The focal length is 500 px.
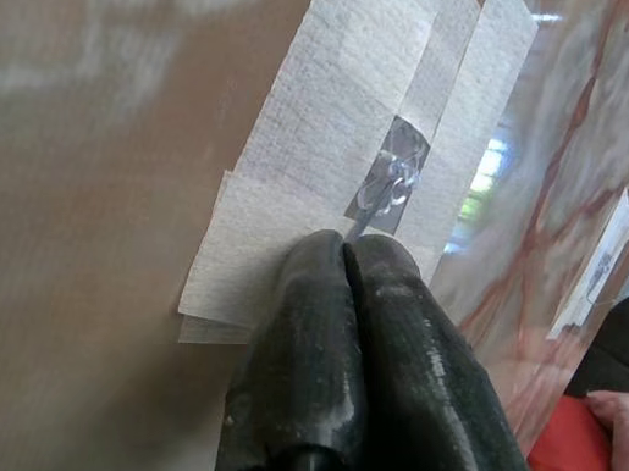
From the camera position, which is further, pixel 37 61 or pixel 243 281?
pixel 243 281

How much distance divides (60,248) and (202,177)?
25 mm

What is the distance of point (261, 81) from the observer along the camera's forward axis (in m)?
0.08

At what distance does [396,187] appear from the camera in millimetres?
123

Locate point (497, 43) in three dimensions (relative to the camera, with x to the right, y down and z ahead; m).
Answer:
(0.048, -0.050, 0.131)

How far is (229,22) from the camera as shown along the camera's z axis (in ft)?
0.24

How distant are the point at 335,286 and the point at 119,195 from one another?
40 millimetres

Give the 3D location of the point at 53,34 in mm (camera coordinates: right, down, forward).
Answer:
(-31, -24, 57)

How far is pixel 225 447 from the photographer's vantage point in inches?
2.57

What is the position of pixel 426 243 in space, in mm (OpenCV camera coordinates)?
(33, 2, 146)

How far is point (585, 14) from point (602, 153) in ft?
0.33

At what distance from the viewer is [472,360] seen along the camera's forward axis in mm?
64

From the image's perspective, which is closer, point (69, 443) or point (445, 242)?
point (69, 443)

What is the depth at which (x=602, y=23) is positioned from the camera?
181 millimetres

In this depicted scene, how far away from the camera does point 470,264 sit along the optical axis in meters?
0.18

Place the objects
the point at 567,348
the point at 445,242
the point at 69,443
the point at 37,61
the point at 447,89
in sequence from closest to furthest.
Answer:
1. the point at 37,61
2. the point at 69,443
3. the point at 447,89
4. the point at 445,242
5. the point at 567,348

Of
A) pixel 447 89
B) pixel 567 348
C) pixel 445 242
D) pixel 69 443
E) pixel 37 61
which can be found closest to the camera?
pixel 37 61

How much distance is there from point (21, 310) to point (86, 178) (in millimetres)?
21

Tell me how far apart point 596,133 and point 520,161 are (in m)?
0.08

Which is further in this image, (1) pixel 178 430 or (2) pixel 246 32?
(1) pixel 178 430

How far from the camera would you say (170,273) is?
0.272ft

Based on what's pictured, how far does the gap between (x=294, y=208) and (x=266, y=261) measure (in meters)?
0.01

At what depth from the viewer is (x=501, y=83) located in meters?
0.14
